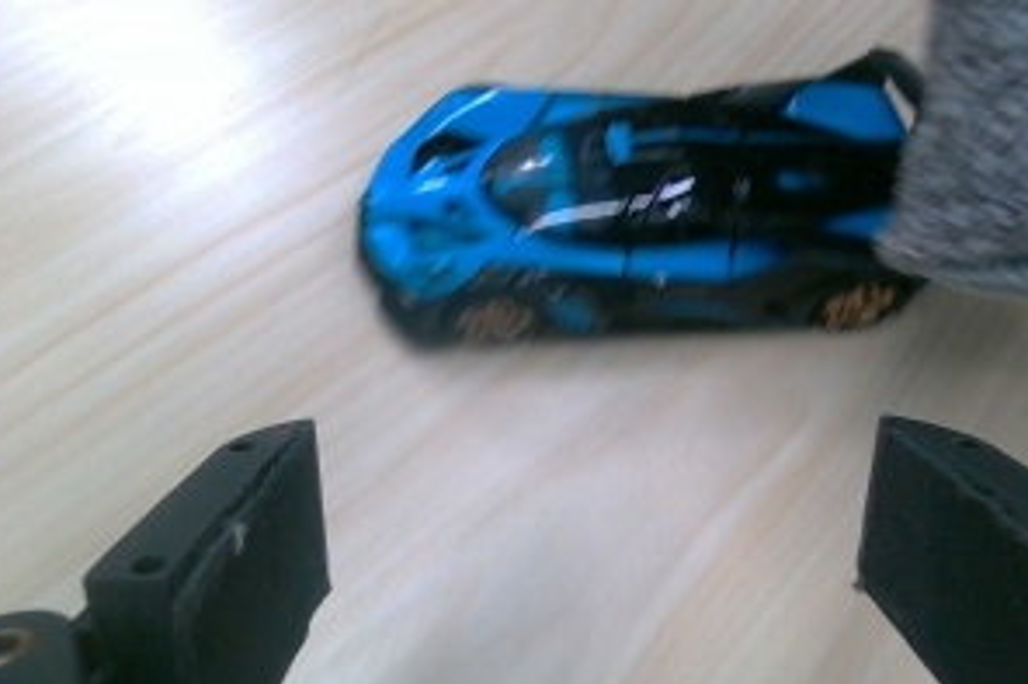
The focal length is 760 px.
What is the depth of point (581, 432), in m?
0.177
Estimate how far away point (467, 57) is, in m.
0.237
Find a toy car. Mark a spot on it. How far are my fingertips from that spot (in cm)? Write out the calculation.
Where the fingertips would meet: at (585, 467), depth ≈ 11.4 cm
Toy car: at (578, 213), depth ≈ 17.6 cm
Ahead = object depth - fingertip depth = 17.6 - 11.4 = 6.2 cm
Right of the fingertips ≈ 0.4 cm
Down from the fingertips ≈ -5.5 cm
Distance = √(ahead² + right² + down²) = √(6.2² + 0.4² + (-5.5)²) = 8.3 cm
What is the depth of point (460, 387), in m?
0.181
